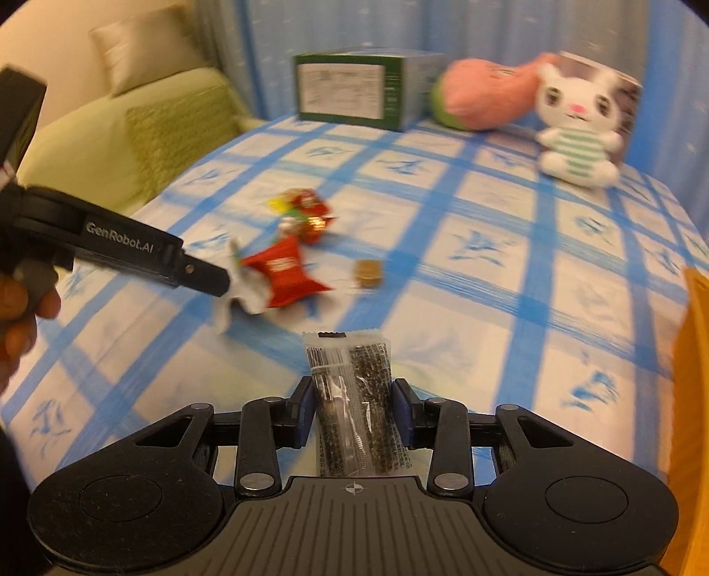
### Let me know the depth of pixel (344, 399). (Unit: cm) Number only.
13.2

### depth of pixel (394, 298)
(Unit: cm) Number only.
24.4

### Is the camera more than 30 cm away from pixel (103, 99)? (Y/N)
Y

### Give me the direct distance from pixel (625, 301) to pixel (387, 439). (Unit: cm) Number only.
26.4

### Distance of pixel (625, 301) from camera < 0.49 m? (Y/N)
Y

